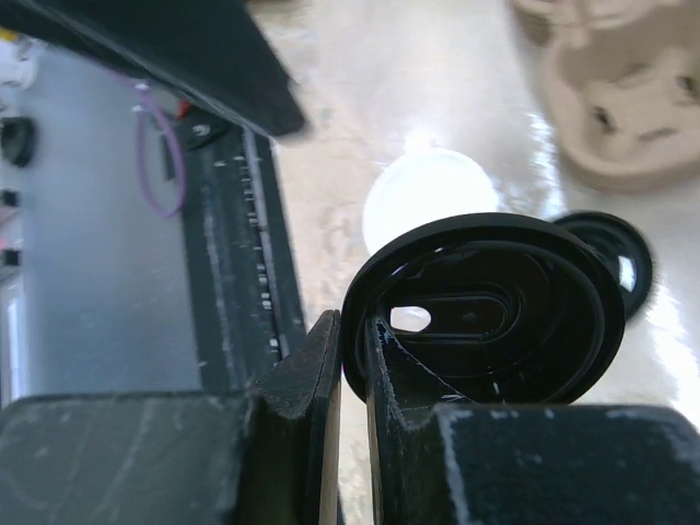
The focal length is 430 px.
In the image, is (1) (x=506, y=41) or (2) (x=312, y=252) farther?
(2) (x=312, y=252)

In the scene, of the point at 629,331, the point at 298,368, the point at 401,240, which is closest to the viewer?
the point at 298,368

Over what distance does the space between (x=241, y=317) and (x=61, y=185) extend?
0.45 metres

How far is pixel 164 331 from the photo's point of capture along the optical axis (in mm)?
517

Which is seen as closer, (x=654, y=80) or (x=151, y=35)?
(x=151, y=35)

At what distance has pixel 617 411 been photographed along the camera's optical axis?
0.03 metres

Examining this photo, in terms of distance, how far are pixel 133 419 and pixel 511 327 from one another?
0.14 m

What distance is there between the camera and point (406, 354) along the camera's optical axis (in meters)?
0.10

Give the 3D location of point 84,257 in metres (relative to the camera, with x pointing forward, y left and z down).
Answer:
(0.621, 0.399, -0.017)

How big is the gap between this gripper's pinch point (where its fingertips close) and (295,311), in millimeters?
293

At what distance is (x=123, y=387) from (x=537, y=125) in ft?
1.83

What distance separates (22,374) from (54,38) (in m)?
0.76

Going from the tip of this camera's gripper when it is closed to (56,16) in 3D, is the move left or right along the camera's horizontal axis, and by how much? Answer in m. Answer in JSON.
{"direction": "left", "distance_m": 0.072}

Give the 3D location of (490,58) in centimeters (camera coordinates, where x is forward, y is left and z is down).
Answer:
(35.7, -11.0, -17.6)

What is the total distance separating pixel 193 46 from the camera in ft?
0.34

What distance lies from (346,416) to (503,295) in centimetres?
28.4

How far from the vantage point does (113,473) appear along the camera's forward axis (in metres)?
0.03

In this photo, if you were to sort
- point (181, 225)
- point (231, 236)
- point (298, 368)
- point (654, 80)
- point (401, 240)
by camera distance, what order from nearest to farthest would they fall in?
point (298, 368) → point (401, 240) → point (654, 80) → point (231, 236) → point (181, 225)

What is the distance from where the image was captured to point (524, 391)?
155 millimetres

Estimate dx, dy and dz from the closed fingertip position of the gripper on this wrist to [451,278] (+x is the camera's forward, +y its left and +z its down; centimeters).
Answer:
(-0.5, -3.2, -1.5)

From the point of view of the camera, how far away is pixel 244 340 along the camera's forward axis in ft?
1.50

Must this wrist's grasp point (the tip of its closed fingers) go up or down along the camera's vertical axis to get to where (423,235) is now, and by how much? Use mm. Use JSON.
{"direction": "up", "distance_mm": 28}

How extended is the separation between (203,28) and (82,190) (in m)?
0.66

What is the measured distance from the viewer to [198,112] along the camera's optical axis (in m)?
0.52

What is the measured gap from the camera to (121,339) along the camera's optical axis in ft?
1.83

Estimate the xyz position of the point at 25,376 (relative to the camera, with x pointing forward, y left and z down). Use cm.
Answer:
(67.1, 52.6, 17.0)

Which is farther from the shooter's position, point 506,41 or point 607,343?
point 506,41
